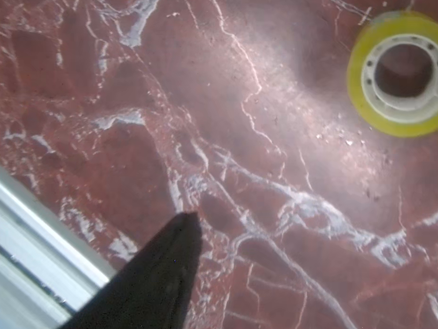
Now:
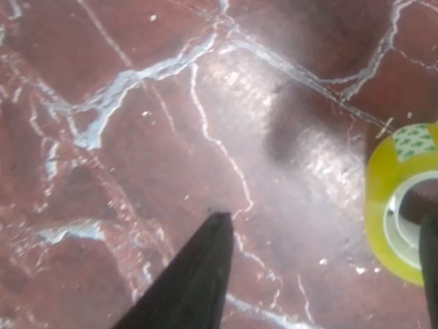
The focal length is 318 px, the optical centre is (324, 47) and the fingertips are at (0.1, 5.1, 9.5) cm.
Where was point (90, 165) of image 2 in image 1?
[133, 61]
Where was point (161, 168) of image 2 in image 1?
[188, 61]
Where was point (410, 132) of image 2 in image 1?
[384, 15]
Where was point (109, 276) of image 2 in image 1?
[149, 157]
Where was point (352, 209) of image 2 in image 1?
[341, 87]
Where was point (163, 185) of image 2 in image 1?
[190, 75]
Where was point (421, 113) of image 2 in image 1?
[394, 1]
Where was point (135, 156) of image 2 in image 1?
[168, 51]
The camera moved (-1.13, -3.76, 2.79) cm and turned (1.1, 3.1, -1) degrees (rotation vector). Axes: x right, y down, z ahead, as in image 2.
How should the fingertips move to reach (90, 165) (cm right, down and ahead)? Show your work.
Match in image 1: (133, 61)
Lens distortion: small
Without the rotation = (133, 61) rotated by (-1.1, -3.1, 1) degrees = (108, 64)
Parallax in y = 64 − 165 = -101 px
Pixels from centre = 64 − 47 = 17 px
Depth = (focal length × move down − pixels from centre × move ahead) / parallax = (318 × (-3.76) − 17 × 2.79) / (-101) = (-1195.68 − 47.43) / (-101) = -1243.11 / (-101) = 12.3 cm
Right of the camera ≈ -9.0 cm
Down from the camera ≈ 4.3 cm
Offset = (right, down, depth) − fingertips = (-9.0, 4.3, 12.3) − (0.1, 5.1, 9.5) = (-9.1, -0.8, 2.8) cm
Would the fingertips close on that exact spot? no
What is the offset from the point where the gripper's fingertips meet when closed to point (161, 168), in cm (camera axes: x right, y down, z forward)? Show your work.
Match in image 1: (188, 61)
Lens distortion: small
Without the rotation = (188, 61) rotated by (-1.1, -3.1, 1) degrees = (167, 65)
Parallax in y = 65 − 168 = -103 px
Pixels from centre = 65 − 47 = 18 px
Depth = (focal length × move down − pixels from centre × move ahead) / parallax = (318 × (-3.76) − 18 × 2.79) / (-103) = (-1195.68 − 50.22) / (-103) = -1245.9 / (-103) = 12.1 cm
Right of the camera ≈ -6.2 cm
Down from the camera ≈ 4.3 cm
Offset = (right, down, depth) − fingertips = (-6.2, 4.3, 12.1) − (0.1, 5.1, 9.5) = (-6.3, -0.8, 2.6) cm
Would the fingertips close on that exact spot? no
